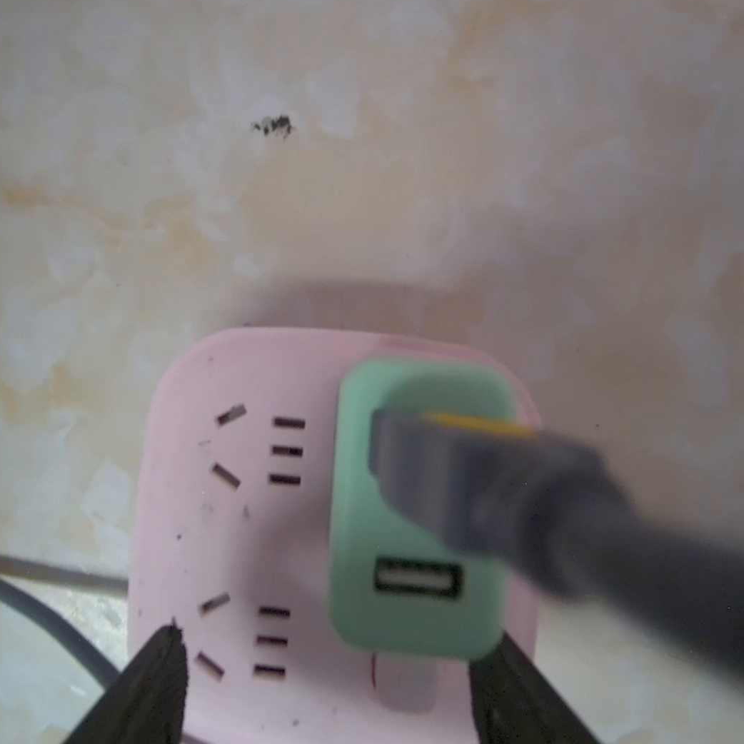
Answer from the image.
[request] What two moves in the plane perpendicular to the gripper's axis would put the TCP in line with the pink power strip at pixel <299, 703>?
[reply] Move 0.007 meters to the left and 0.024 meters down.
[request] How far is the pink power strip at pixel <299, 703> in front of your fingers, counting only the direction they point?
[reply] About 0.005 meters, forward only.
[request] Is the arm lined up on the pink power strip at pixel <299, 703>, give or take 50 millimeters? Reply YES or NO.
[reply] YES
